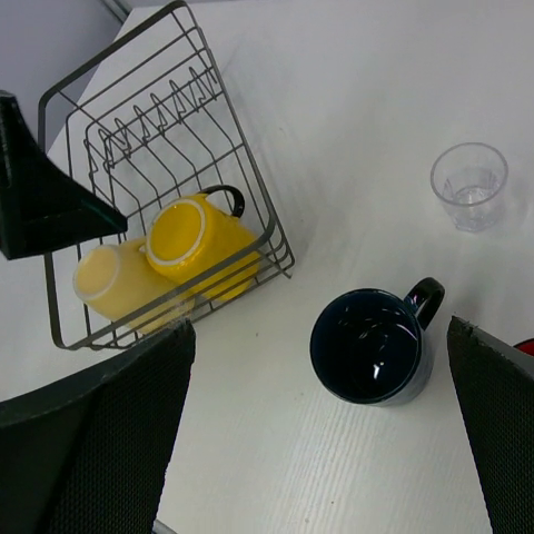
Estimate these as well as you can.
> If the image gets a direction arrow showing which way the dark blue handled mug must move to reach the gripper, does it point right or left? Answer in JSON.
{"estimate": "left"}
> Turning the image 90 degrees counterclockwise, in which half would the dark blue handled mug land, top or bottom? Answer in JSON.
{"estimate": "top"}
